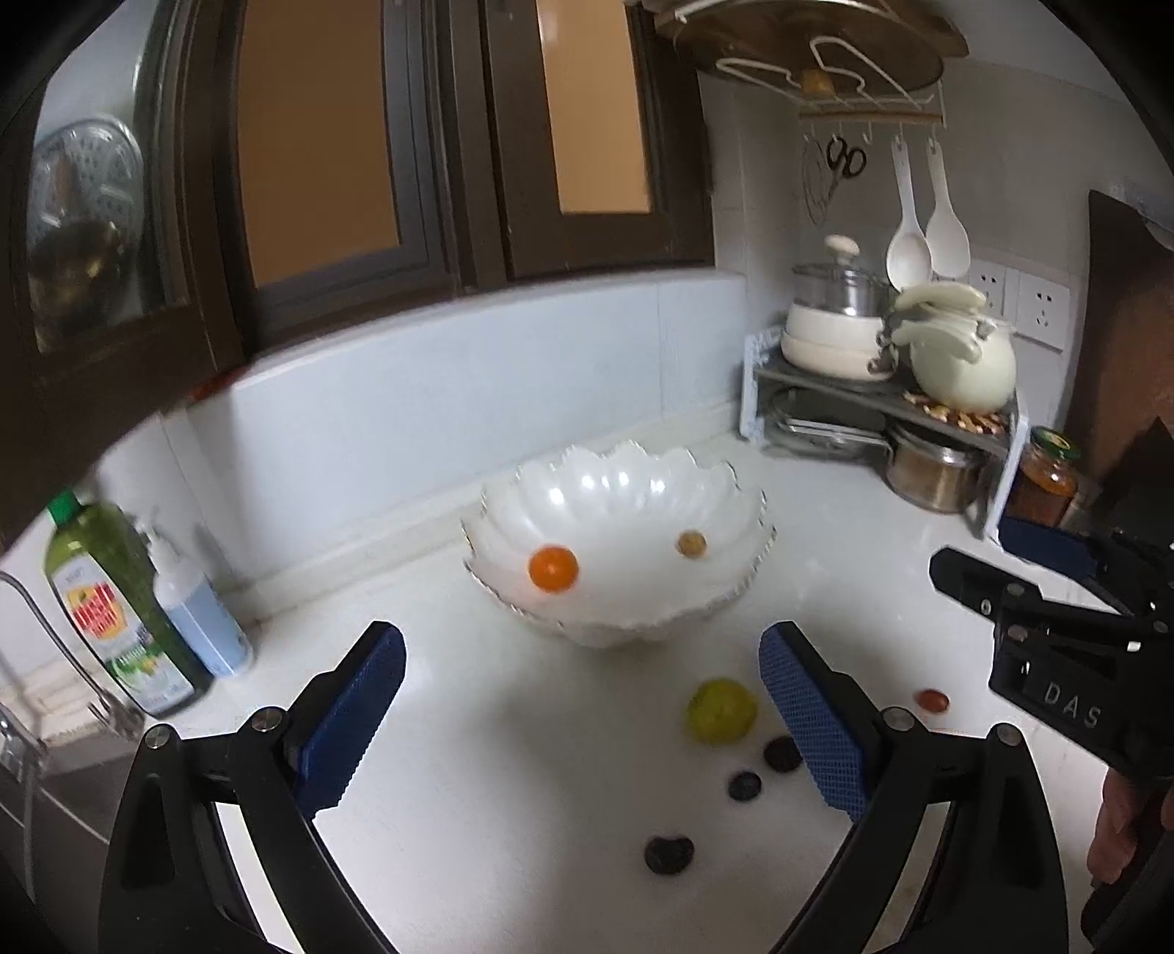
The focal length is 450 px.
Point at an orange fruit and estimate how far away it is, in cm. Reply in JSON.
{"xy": [553, 568], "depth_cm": 39.4}
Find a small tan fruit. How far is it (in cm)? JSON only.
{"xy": [691, 543], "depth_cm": 42.1}
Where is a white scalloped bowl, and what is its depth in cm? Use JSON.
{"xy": [704, 484], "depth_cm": 46.5}
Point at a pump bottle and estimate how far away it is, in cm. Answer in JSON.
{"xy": [202, 609], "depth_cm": 28.4}
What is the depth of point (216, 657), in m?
0.30
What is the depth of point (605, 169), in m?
0.50
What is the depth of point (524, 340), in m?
0.46
